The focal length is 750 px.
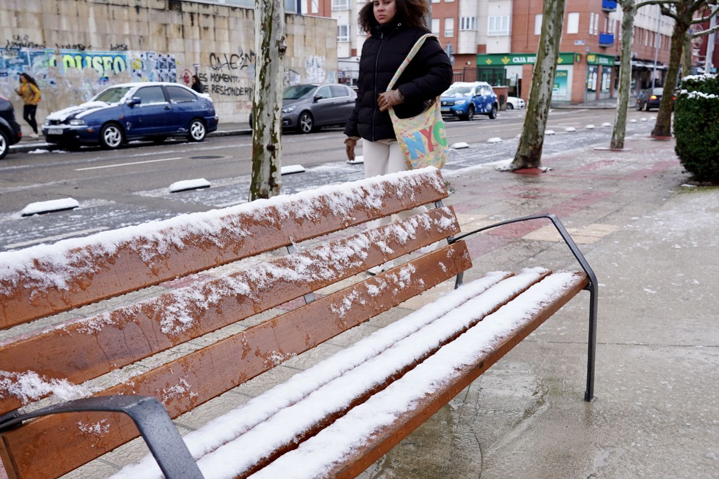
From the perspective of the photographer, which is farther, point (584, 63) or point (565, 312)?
point (584, 63)

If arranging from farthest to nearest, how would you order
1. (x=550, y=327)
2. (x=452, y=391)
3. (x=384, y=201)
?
(x=550, y=327) → (x=384, y=201) → (x=452, y=391)

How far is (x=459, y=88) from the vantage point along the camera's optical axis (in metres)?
33.8

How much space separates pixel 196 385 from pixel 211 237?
477 millimetres

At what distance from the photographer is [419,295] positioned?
5075mm

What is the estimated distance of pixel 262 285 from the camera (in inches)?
98.9

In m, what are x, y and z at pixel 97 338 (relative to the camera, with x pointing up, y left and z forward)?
(-0.25, 0.67, 1.93)

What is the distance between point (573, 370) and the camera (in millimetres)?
3769

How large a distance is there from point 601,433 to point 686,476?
42cm

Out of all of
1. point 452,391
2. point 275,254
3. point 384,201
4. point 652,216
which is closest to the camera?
point 452,391

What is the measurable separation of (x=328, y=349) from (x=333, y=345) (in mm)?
83

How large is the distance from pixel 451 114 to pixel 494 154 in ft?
58.1

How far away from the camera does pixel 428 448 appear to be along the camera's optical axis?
2.98 m

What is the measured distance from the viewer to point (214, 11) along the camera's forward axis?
2838 centimetres

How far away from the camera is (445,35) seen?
67.4m

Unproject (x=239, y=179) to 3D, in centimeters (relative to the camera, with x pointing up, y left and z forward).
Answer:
(94, 188, 1183)

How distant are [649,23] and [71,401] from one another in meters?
86.6

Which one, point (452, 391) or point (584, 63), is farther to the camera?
point (584, 63)

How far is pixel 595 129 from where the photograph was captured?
25.6m

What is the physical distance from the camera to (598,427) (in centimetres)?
313

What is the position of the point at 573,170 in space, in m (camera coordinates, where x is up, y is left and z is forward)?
(1.15, -3.58, 12.59)

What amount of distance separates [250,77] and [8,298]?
29.3 metres
